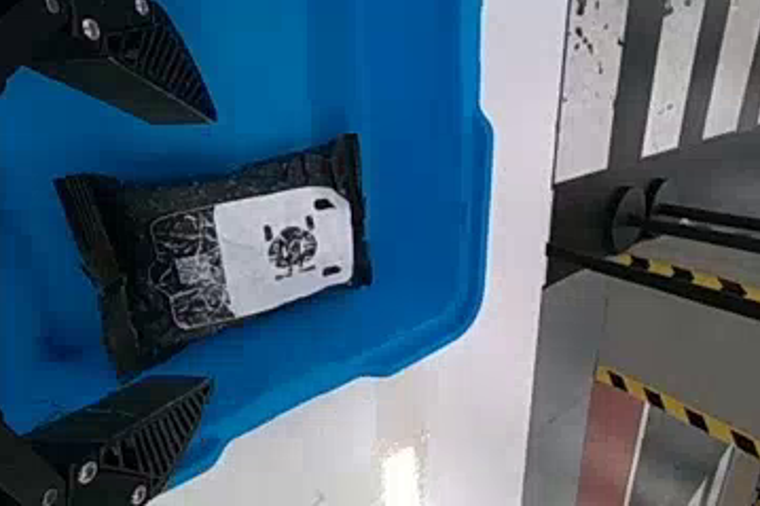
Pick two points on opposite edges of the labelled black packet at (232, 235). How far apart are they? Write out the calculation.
Real size ≈ 13.0 cm
Endpoints: (91, 279), (362, 195)
Apparent size = sqrt((362 - 91)^2 + (279 - 195)^2) = 284 px
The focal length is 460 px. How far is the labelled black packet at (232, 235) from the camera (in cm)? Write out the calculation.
Depth = focal length * real size / apparent size = 460 * 13.0 / 284 = 21.1 cm
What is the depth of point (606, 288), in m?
2.303
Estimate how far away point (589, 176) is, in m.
1.938
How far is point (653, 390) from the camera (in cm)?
224.3
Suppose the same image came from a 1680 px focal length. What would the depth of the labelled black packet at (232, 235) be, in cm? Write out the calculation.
Depth = focal length * real size / apparent size = 1680 * 13.0 / 284 = 76.9 cm
